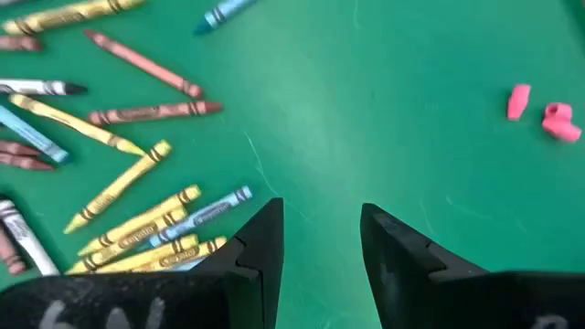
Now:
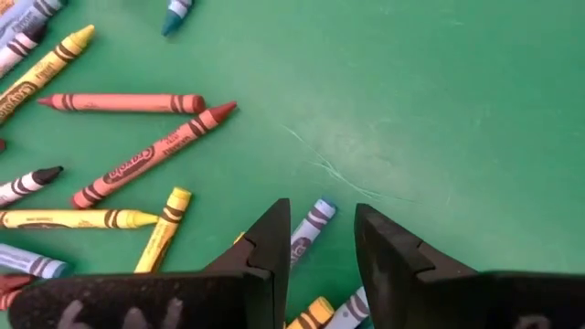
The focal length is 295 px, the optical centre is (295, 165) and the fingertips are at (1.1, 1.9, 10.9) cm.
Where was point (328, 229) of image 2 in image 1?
[244, 203]
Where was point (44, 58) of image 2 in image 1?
[98, 2]
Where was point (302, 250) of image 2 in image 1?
[224, 209]
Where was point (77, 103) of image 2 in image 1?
[114, 50]
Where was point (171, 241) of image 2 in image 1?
[148, 171]
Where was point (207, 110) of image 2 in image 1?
[203, 101]
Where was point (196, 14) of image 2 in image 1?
[222, 29]
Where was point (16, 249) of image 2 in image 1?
[37, 131]
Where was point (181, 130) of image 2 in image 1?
[181, 106]
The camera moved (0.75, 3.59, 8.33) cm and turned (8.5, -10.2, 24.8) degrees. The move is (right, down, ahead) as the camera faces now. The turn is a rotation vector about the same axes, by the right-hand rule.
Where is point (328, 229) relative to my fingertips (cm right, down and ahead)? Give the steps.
Match in image 1: (244, 203)
Lens distortion: small
Without the rotation = (244, 203) rotated by (-8.5, 10.2, -24.8) degrees = (325, 254)
Disparity in y = 254 - 229 = 25 px
Pixels from centre = 254 - 165 = 89 px
Depth = (focal length · move down - pixels from centre · move ahead) / disparity = (295 · 3.59 - 89 · 8.33) / 25 = (1059.05 - 741.37) / 25 = 317.68 / 25 = 12.7 cm
Right of the camera = (x - centre x) · depth / focal length = (328 - 295) · 12.7 / 295 = 1.4 cm
Down from the camera = (y - centre y) · depth / focal length = (229 - 165) · 12.7 / 295 = 2.8 cm
From the fingertips = (right, down, depth) - fingertips = (1.4, 2.8, 12.7) - (1.1, 1.9, 10.9) = (0.3, 0.9, 1.8) cm
Between the fingers? maybe
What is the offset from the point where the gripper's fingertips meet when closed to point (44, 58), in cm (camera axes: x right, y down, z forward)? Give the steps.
Match in image 1: (98, 2)
Lens distortion: small
Without the rotation = (98, 2) rotated by (-8.5, 10.2, -24.8) degrees = (139, 138)
Disparity in x = 139 - 44 = 95 px
Pixels from centre = 139 - 295 = -156 px
Depth = (focal length · move right - pixels from centre · move ahead) / disparity = (295 · 0.75 - (-156) · 8.33) / 95 = (221.25 - (-1299.48)) / 95 = 1520.73 / 95 = 16.0 cm
Right of the camera ≈ -13.9 cm
Down from the camera ≈ -5.9 cm
From the fingertips = (right, down, depth) - fingertips = (-13.9, -5.9, 16.0) - (1.1, 1.9, 10.9) = (-15.0, -7.8, 5.1) cm
Between the fingers? no
